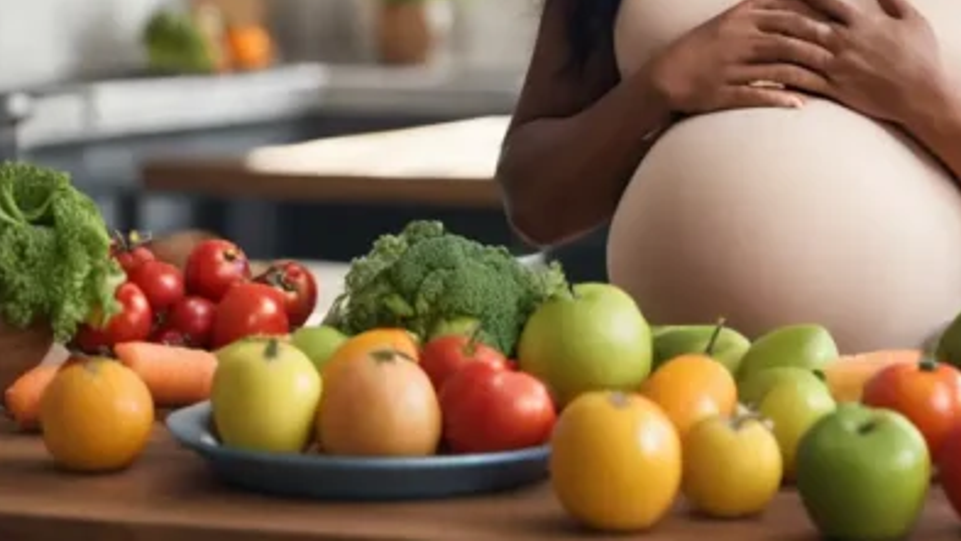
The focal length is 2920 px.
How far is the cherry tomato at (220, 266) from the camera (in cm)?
240.2
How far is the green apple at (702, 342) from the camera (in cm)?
208.0
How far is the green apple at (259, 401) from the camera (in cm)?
191.3
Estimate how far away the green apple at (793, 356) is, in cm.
203.9
